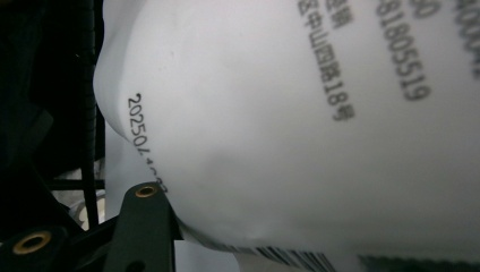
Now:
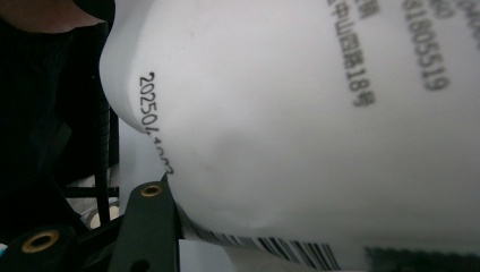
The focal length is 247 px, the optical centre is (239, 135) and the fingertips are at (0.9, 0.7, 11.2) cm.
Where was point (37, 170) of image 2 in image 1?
[9, 160]
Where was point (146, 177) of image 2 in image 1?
[136, 172]
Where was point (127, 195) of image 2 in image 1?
[119, 194]
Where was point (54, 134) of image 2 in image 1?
[34, 120]
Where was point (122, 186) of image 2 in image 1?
[109, 178]
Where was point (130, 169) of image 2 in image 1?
[117, 162]
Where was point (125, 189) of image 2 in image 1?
[111, 182]
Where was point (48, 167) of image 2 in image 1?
[27, 157]
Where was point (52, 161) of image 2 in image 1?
[32, 152]
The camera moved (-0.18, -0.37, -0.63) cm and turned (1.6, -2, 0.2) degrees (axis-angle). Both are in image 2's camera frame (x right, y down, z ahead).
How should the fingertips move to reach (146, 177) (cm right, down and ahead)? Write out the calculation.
In image 1: (136, 172)
Lens distortion: small
Corrected for the turn = (136, 172) rotated by (-1.6, 2, -0.2) degrees = (146, 179)
Parallax in y = 179 - 177 = 2 px, too small to triangulate
Depth ≈ 24.7 cm
Right of the camera = (x - centre x) × depth / focal length = (146 - 239) × 24.7 / 247 = -9.3 cm
Down from the camera = (y - centre y) × depth / focal length = (177 - 135) × 24.7 / 247 = 4.2 cm
Offset = (right, down, depth) - fingertips = (-9.3, 4.2, 24.7) - (0.9, 0.7, 11.2) = (-10.2, 3.5, 13.5) cm
Between the fingers? no
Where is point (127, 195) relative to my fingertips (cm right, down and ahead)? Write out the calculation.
In image 1: (119, 194)
Lens distortion: small
Corrected for the turn = (119, 194) rotated by (-1.6, 2, -0.2) degrees = (129, 201)
Parallax in y = 201 - 195 = 6 px, too small to triangulate
Depth ≈ 24.1 cm
Right of the camera = (x - centre x) × depth / focal length = (127 - 239) × 24.1 / 247 = -10.9 cm
Down from the camera = (y - centre y) × depth / focal length = (195 - 135) × 24.1 / 247 = 5.9 cm
Offset = (right, down, depth) - fingertips = (-10.9, 5.9, 24.1) - (0.9, 0.7, 11.2) = (-11.8, 5.2, 12.9) cm
Between the fingers? no
